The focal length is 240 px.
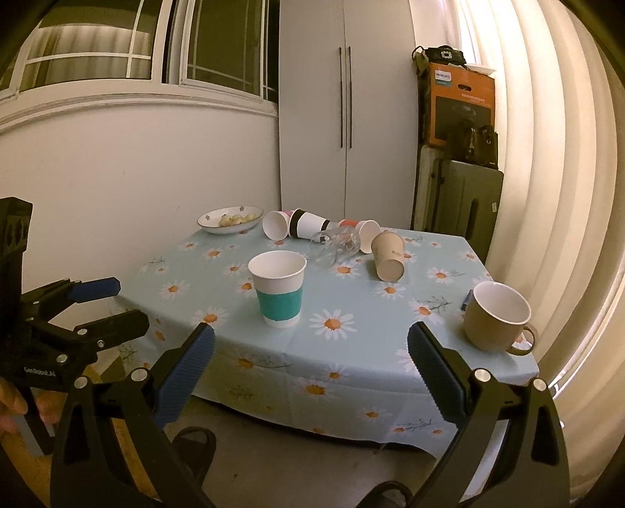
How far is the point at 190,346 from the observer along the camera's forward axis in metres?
0.09

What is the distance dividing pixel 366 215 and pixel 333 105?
850 millimetres

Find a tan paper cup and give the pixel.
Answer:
(387, 255)

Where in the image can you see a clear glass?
(335, 244)

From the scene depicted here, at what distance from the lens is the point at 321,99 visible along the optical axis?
143.3cm

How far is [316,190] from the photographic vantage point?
1759mm

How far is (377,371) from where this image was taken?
25.8 centimetres

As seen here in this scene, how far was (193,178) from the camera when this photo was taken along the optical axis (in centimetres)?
96.4

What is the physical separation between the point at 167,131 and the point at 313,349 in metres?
0.95

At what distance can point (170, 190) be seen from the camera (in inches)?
32.93

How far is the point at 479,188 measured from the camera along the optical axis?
95.7cm

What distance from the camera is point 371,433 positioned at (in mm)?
328

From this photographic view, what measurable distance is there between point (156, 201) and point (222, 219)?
37.1 centimetres

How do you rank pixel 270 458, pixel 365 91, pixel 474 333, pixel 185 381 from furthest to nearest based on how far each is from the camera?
pixel 365 91, pixel 270 458, pixel 474 333, pixel 185 381

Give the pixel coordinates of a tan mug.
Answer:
[498, 315]

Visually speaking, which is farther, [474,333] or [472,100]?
[472,100]

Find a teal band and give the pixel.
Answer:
(281, 305)

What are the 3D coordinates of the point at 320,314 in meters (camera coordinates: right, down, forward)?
(0.017, 0.083, 0.356)

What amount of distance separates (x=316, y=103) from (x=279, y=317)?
5.416ft

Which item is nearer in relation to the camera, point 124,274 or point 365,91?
point 124,274

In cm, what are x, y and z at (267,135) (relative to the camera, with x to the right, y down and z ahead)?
(-30.1, -88.5, 153.4)
